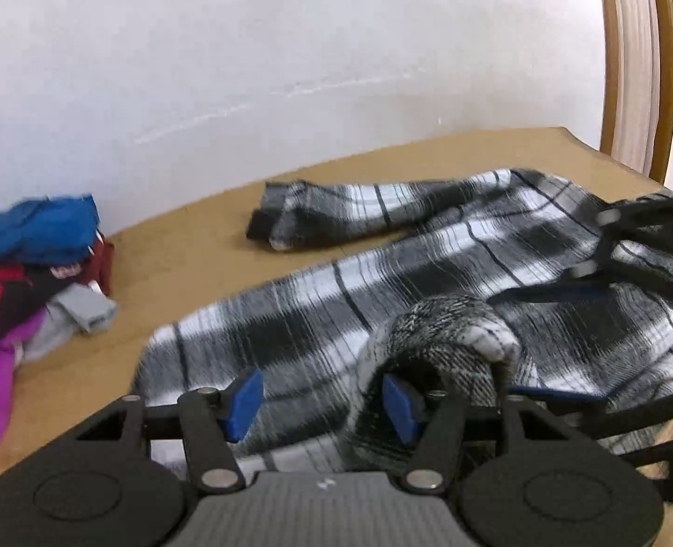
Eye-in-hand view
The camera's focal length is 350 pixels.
Need depth of the spot at pixel [472, 140] from the camera. Measure in centimetres. Return JSON.
Answer:
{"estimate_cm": 68.5}
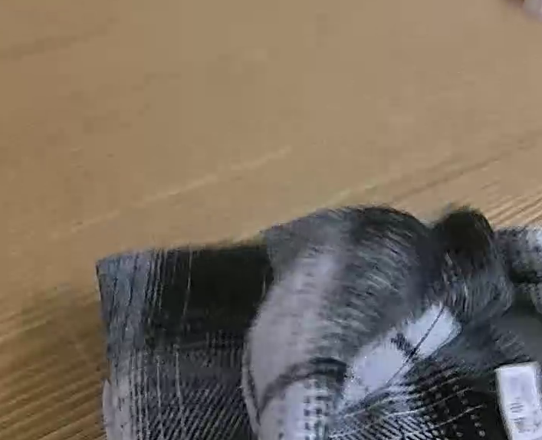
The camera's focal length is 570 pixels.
Need depth of the spot at pixel [253, 41] from the camera. Measure in centimetres. Return JSON.
Answer:
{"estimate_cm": 48.9}
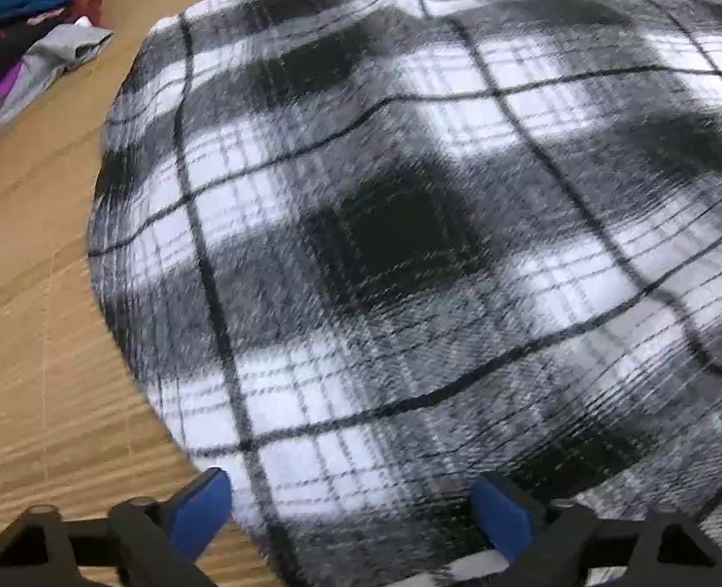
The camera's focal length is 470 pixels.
Need depth of the spot at pixel [385, 479] from the camera. Measure in centimetres. Return JSON.
Answer:
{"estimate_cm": 16.0}
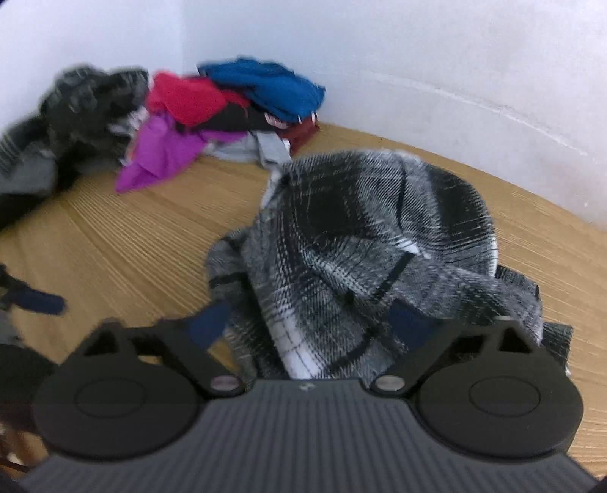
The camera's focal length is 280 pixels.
Need depth of the spot at pixel [150, 349] from the camera. Measure in centimetres. Return JSON.
Answer:
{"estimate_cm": 8.1}
